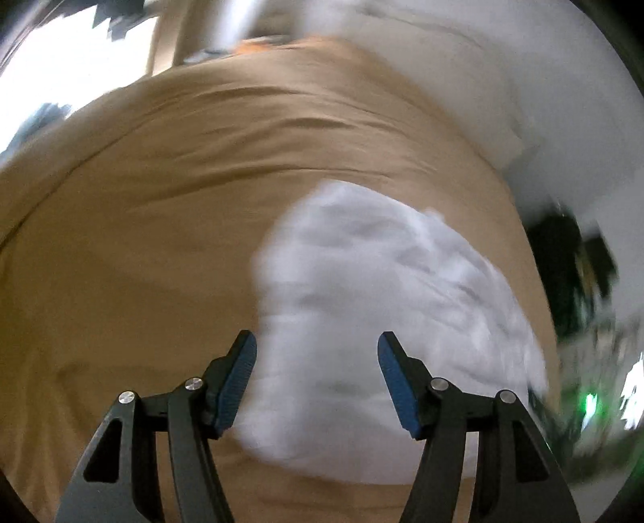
Q1. Say the depth of the spot at pixel (x=264, y=63). A rough figure will do.
A1. Somewhere near 20 in.

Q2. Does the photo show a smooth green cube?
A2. no

